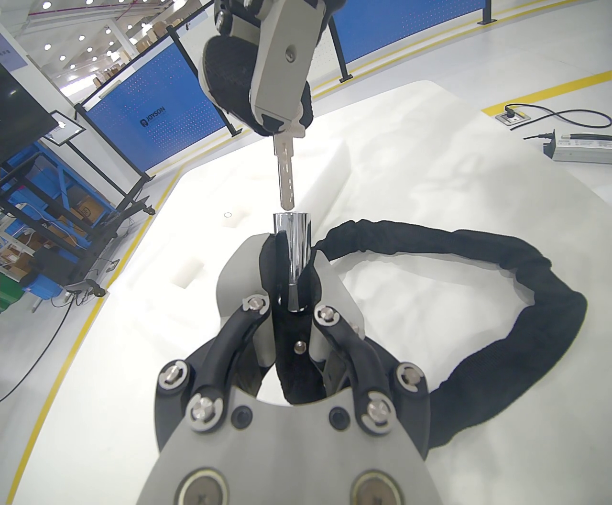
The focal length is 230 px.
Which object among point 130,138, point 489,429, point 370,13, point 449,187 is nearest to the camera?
point 489,429

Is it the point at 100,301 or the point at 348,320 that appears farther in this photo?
the point at 100,301

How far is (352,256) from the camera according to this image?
0.742 feet

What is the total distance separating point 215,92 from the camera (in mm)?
98

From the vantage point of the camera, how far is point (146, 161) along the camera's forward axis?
10.125ft

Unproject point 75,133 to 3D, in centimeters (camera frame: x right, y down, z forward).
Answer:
(-215.1, -122.6, 210.6)

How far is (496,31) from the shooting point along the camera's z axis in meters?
1.734

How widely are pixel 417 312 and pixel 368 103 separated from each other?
17.77 inches

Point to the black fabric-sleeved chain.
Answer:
(552, 311)

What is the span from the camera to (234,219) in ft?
0.980

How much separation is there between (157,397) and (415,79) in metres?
2.464

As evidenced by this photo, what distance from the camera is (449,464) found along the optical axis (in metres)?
0.113

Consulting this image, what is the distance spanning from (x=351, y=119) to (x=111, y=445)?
1.851ft

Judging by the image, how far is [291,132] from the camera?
0.112 m

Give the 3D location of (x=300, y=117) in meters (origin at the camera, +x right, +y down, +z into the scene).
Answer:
(0.004, -0.071, 0.115)

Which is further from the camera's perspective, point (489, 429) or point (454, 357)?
point (454, 357)

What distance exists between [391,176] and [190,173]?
50.2 cm

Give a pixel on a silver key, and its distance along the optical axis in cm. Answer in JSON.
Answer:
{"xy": [285, 168], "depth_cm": 11.2}

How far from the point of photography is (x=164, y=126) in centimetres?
274.1
